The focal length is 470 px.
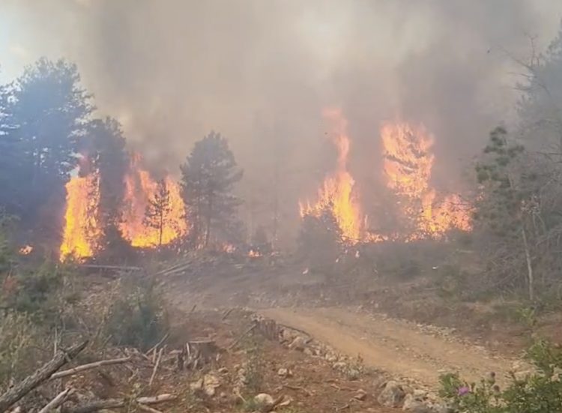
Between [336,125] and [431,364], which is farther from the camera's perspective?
[336,125]

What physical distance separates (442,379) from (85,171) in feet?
115

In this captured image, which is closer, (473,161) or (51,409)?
(51,409)

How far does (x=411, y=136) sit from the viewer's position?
37125 millimetres

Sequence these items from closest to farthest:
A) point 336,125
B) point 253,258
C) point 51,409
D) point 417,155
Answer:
point 51,409
point 253,258
point 417,155
point 336,125

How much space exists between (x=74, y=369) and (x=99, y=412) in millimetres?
917

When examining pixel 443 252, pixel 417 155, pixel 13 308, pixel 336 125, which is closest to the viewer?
pixel 13 308

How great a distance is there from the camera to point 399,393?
705 cm

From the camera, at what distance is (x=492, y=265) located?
1627 cm

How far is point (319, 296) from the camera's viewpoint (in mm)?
21797

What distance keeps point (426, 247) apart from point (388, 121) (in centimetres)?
1985

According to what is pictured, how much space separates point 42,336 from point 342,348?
6989 mm

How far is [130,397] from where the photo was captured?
525 cm

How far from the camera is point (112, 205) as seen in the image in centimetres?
3331

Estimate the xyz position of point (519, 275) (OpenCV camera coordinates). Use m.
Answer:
(7.72, 2.23, 15.35)

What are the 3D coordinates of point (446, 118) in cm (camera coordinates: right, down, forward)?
(1329, -711, 3819)

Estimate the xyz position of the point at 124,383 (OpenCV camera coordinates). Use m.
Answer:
(-2.61, 2.94, 7.88)

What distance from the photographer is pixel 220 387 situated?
7.40 m

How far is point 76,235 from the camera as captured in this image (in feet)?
104

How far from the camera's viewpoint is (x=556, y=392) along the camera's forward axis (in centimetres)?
387

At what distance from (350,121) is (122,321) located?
3626cm

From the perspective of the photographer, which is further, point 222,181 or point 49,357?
point 222,181

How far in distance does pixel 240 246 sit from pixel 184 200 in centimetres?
611
